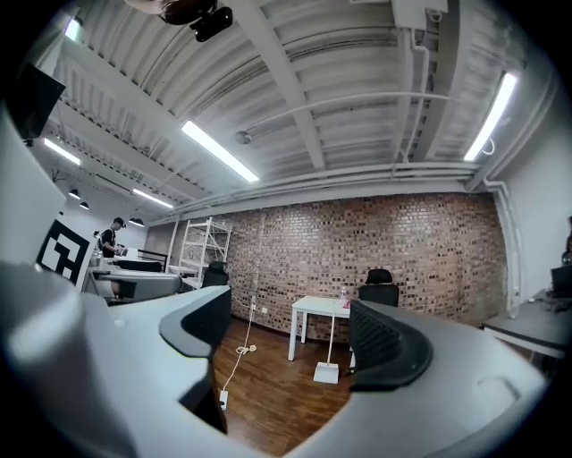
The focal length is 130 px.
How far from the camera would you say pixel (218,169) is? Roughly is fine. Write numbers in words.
two hundred forty-six centimetres
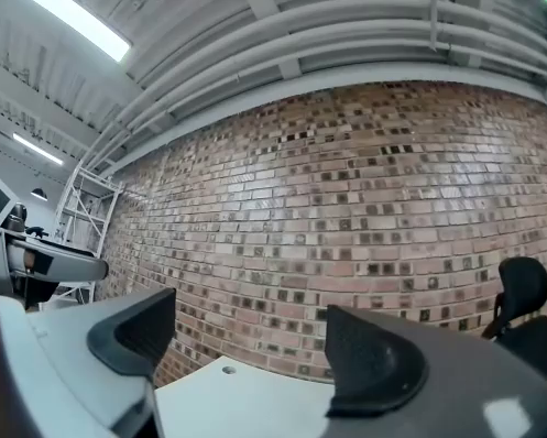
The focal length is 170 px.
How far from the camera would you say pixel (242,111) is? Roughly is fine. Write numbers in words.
one hundred fourteen centimetres
